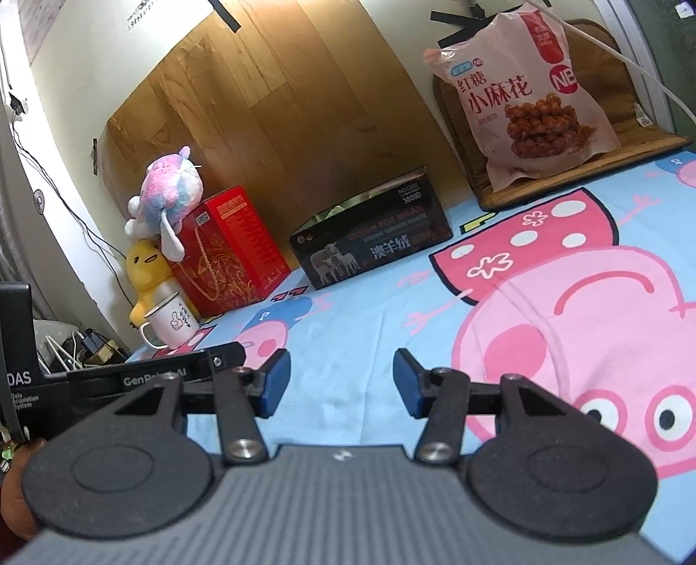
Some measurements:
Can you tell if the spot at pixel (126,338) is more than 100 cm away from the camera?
No.
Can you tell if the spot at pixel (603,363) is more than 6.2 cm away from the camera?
Yes.
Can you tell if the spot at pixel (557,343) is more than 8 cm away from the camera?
Yes.
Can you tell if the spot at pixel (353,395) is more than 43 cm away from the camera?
No.
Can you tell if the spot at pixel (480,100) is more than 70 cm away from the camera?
No.
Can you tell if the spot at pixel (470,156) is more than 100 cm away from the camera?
No.
